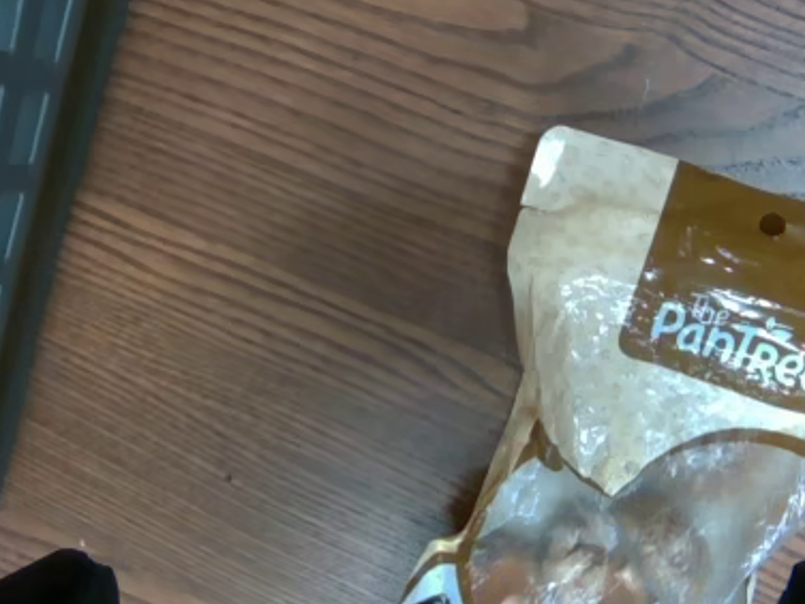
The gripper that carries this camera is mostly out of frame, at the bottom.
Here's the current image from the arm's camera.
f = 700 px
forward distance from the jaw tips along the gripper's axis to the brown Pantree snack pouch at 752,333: 12.2 cm
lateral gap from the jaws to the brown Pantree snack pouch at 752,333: right by 9.6 cm
